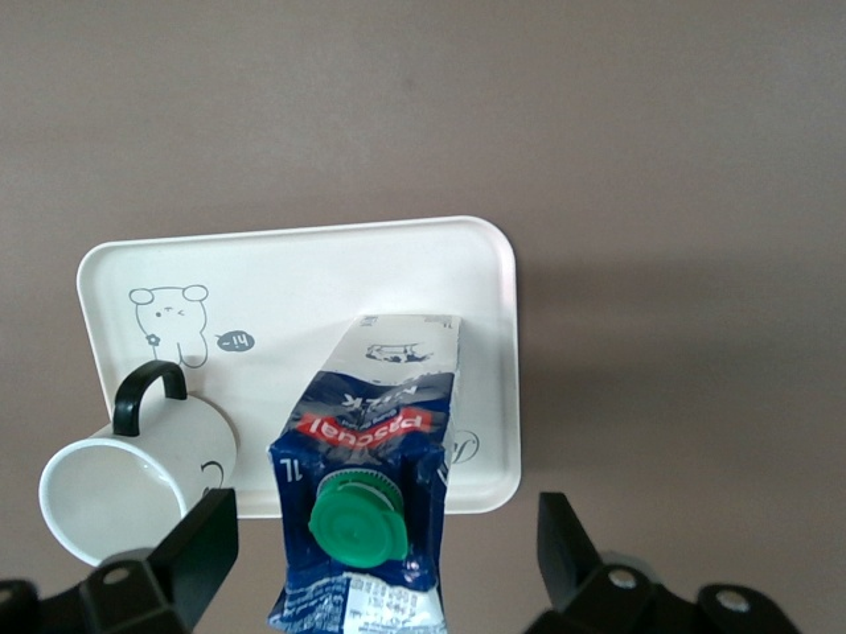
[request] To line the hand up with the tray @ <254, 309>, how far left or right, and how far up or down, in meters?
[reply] Move the gripper 0.111 m left and 0.043 m up.
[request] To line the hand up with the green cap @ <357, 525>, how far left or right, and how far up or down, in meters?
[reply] Move the gripper 0.012 m left and 0.010 m down.
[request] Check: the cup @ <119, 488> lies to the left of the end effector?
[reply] yep
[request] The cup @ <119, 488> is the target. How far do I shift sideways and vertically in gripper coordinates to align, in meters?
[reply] The in-plane displacement from the gripper axis to the cup @ <119, 488> amounts to 0.209 m left and 0.086 m down.
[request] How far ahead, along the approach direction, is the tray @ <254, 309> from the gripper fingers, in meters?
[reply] 0.211 m from the fingertips.
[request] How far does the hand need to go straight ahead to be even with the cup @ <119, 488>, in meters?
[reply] Roughly 0.196 m.
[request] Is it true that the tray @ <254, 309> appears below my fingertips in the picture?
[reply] Nope.
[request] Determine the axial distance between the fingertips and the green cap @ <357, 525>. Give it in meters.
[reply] 0.006 m more.
